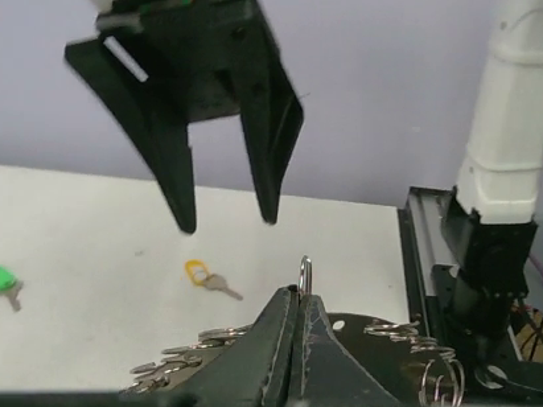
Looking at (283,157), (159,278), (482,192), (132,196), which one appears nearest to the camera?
(283,157)

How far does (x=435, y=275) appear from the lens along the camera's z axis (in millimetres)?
598

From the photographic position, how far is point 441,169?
77.4 cm

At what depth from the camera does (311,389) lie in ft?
0.257

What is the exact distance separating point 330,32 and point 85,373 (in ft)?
1.678

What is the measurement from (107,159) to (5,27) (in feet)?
0.725

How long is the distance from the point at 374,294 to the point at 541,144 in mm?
250

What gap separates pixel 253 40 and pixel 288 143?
0.081 meters

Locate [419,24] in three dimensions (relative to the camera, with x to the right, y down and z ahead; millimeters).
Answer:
(195, -234, 684)

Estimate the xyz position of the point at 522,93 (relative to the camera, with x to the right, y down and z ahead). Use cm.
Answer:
(19.0, -8.4, 38.4)

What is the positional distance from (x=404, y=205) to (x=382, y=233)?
5.44 inches

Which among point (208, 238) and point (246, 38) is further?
point (208, 238)

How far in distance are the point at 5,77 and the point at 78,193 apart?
0.705ft

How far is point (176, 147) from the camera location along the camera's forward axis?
32.6cm

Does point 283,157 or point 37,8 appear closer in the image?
point 283,157

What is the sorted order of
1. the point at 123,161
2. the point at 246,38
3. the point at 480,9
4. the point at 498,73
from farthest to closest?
the point at 123,161 → the point at 480,9 → the point at 498,73 → the point at 246,38

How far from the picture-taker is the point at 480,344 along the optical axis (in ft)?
1.610

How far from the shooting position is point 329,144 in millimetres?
780

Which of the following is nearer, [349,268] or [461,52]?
[349,268]

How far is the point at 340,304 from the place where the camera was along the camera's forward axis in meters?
0.559

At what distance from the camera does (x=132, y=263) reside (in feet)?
2.014

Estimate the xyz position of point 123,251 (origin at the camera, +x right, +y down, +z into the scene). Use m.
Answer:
(-0.175, 0.058, 0.632)

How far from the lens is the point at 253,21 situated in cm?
25.5
